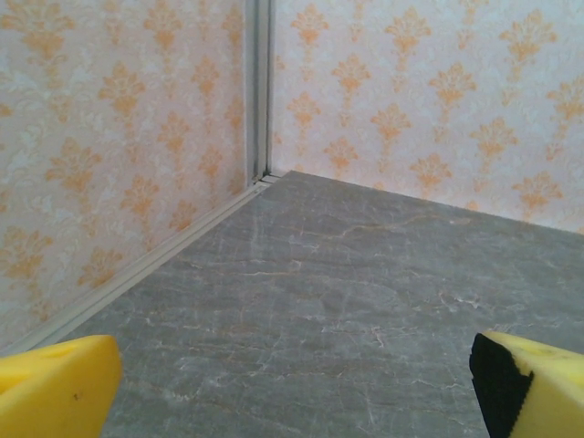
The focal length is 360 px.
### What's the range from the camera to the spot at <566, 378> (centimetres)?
Around 6.6 cm

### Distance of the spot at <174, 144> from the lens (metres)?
Around 0.466 m

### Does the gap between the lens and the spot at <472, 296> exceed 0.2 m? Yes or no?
Yes

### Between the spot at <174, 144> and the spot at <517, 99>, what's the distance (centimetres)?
Around 44.7 cm

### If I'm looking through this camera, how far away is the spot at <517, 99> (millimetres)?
Around 458 mm

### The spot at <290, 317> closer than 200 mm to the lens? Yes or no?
No

